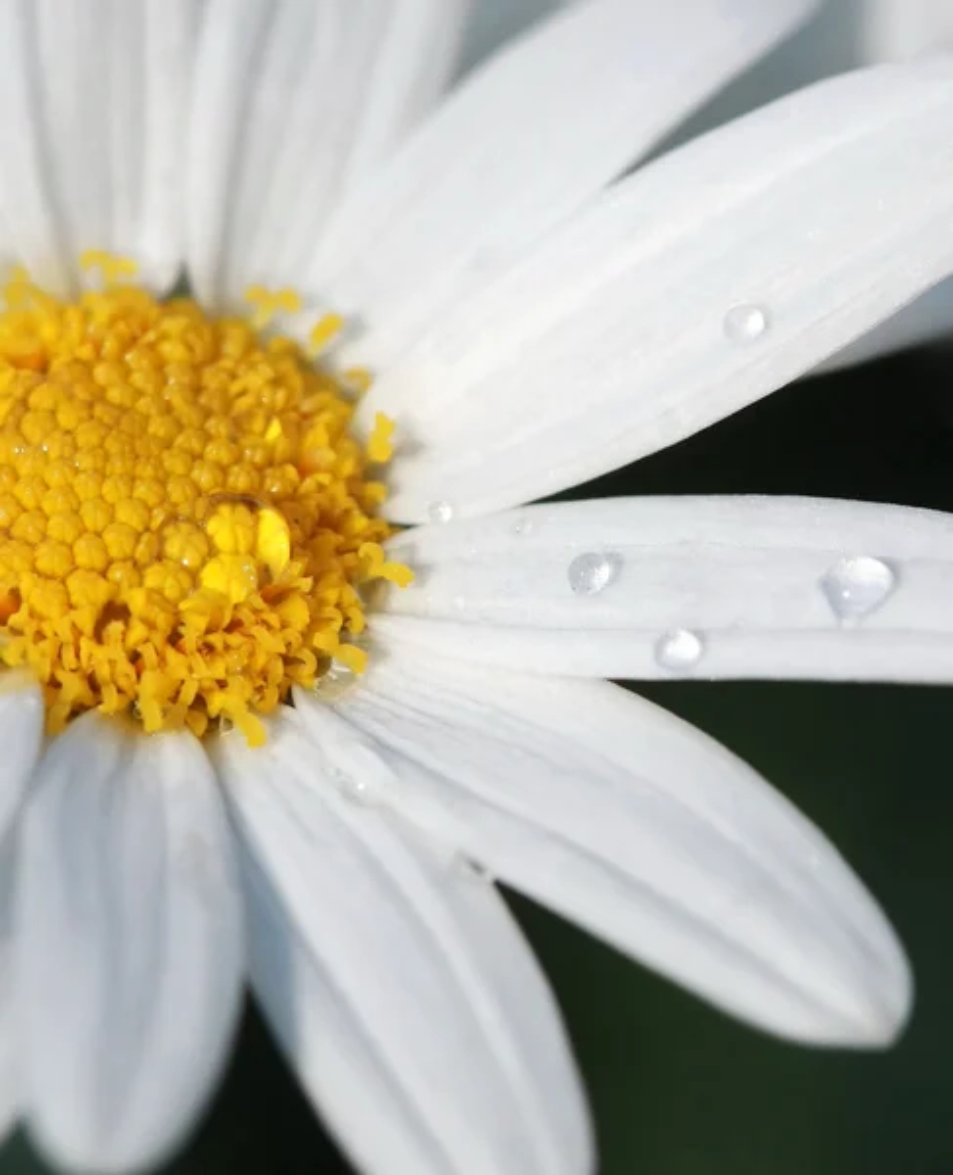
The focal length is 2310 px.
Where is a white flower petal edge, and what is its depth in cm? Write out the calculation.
Position in the image: (631, 835)
Opposite edges: (296, 700), (907, 999)
Size in the image = sqrt((907 - 296)**2 + (999 - 700)**2) = 680 px
Real size ~ 1.9 cm
Depth = focal length * real size / size in the image = 2310 * 1.9 / 680 = 6.5 cm
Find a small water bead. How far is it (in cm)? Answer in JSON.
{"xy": [858, 586], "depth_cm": 6.6}
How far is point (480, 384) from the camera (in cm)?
7.6
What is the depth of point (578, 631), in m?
0.07
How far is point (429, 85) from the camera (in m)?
0.08
